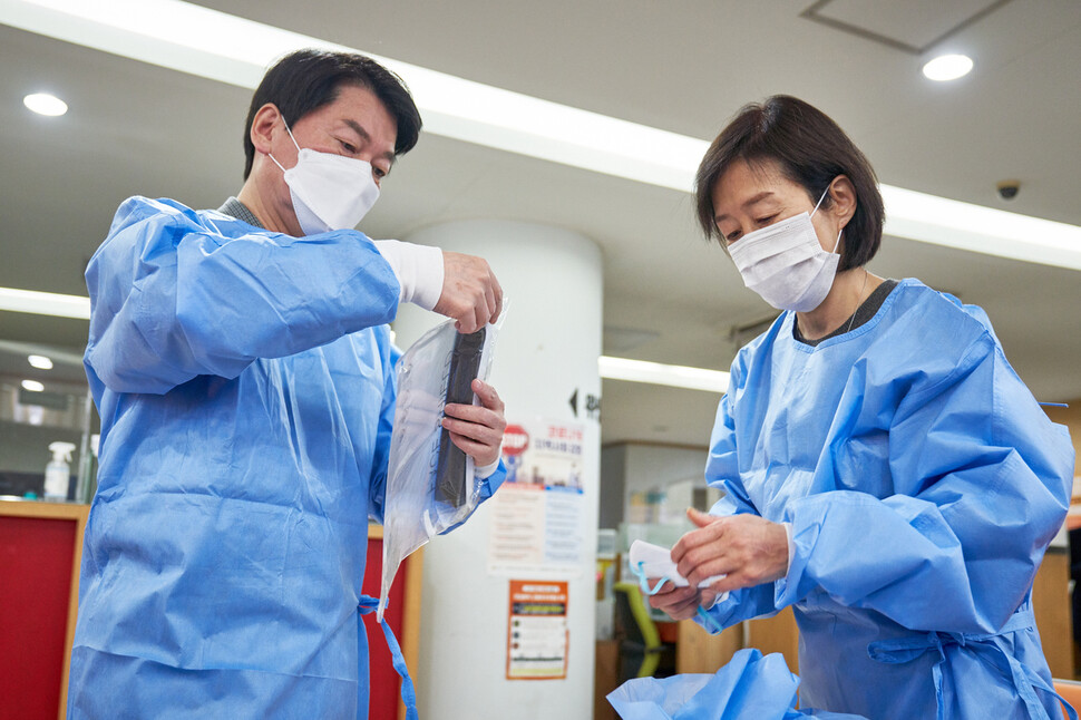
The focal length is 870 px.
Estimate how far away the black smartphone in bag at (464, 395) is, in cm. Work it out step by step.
Edges: (469, 333), (448, 504)
Actual size ≈ 23.7 cm
Apparent size = √((469 - 448)² + (504 - 333)²) = 172 px
Distance from the camera = focal length × actual size / apparent size = 870 × 23.7 / 172 = 119.9 cm
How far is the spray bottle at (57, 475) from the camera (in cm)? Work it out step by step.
Edges: (62, 442), (54, 501)
Actual size ≈ 34.5 cm
Apparent size = √((62 - 54)² + (501 - 442)²) = 60 px
Distance from the camera = focal length × actual size / apparent size = 870 × 34.5 / 60 = 500.2 cm
